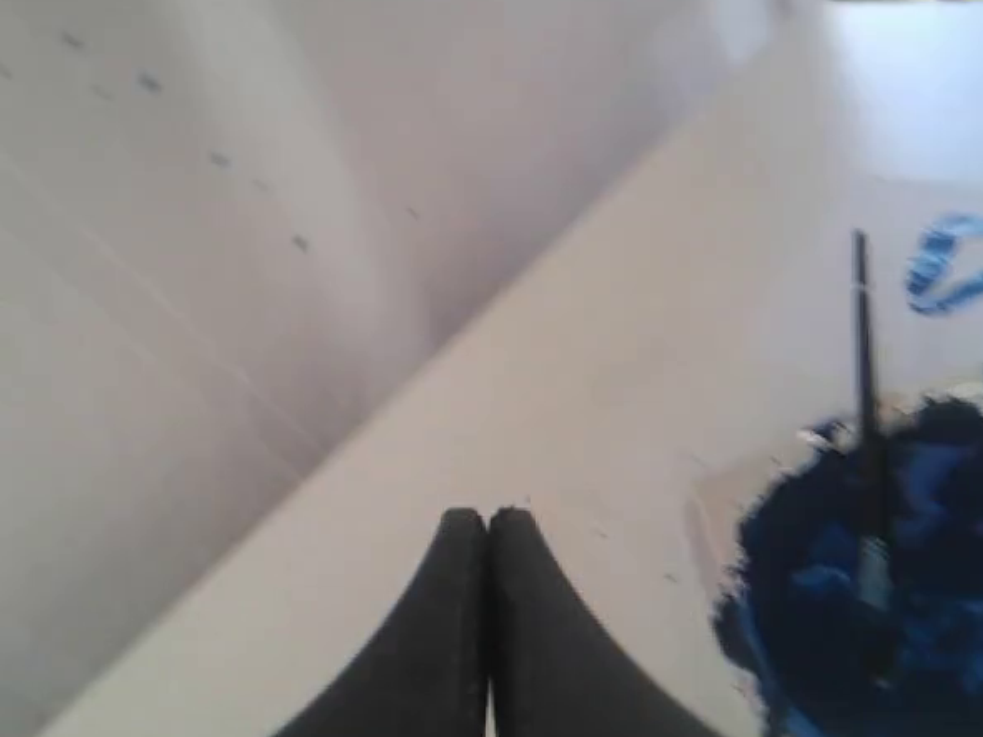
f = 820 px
<question>Which way is the tray at (x=702, y=521) from the fingertips, left or right, and how far? Use a full sentence.</question>
<answer>The lateral shift required before the jaws line up with the tray at (x=702, y=521) is 0.144m right.</answer>
